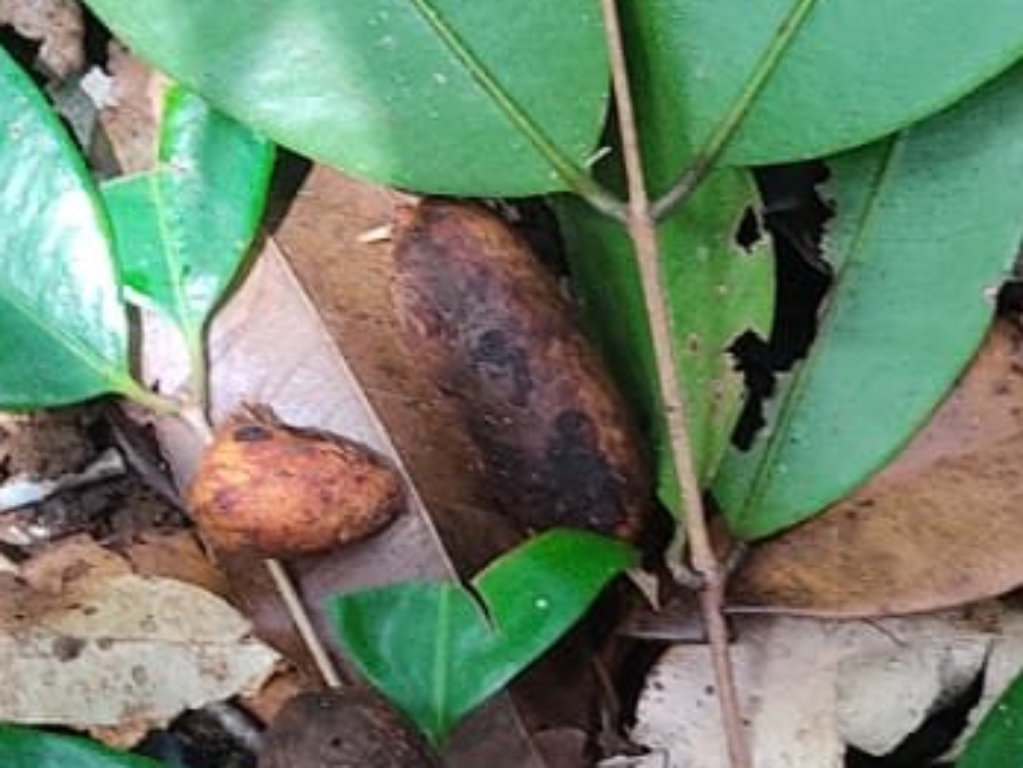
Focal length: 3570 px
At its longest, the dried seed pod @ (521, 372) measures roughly four centimetres.
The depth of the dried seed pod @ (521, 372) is thirty-nine centimetres.
